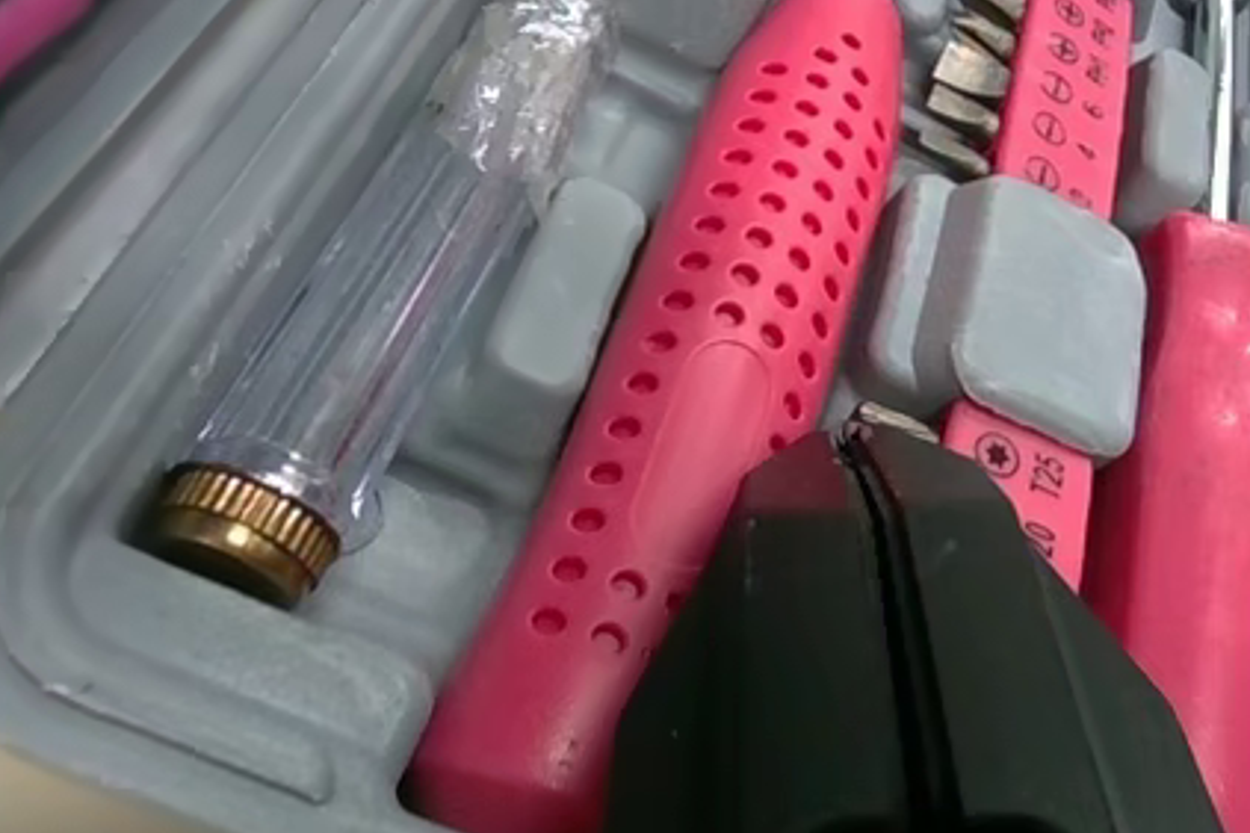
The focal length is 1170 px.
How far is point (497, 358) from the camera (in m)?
0.099
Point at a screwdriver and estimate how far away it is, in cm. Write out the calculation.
Position in the image: (713, 373)
Opposite edges: (636, 270), (835, 360)
Size in the image = √((835 − 636)² + (360 − 270)²) = 218 px
Actual size ≈ 2.0 cm
Depth = focal length × actual size ÷ size in the image = 1170 × 2.0 ÷ 218 = 10.7 cm
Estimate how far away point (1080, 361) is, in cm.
11.5
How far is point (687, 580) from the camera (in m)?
0.090
